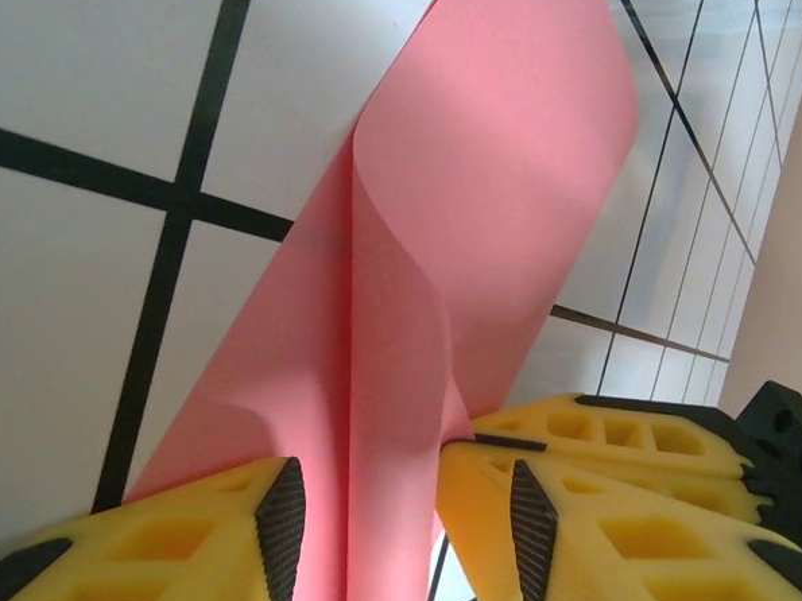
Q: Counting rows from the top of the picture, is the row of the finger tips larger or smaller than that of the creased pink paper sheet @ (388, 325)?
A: larger
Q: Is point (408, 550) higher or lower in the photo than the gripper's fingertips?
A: lower
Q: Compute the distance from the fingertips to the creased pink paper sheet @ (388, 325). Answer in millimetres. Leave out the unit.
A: 28
